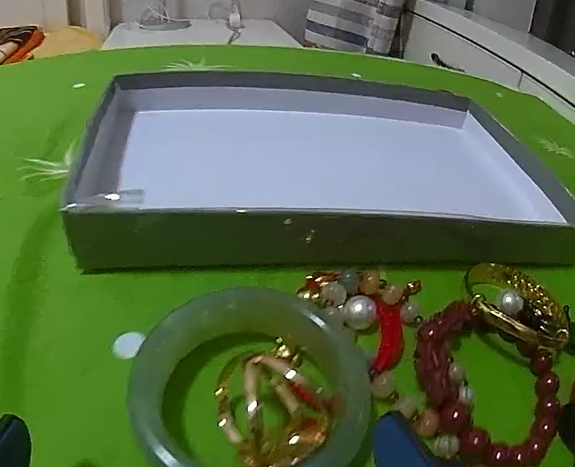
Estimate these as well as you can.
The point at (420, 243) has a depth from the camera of 20.4 cm.
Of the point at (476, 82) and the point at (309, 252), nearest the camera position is the point at (309, 252).
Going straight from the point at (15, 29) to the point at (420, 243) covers 126.2 cm.
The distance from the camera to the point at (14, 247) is 18.2 cm.
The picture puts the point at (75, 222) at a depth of 16.0 cm.
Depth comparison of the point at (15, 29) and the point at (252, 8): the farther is the point at (252, 8).
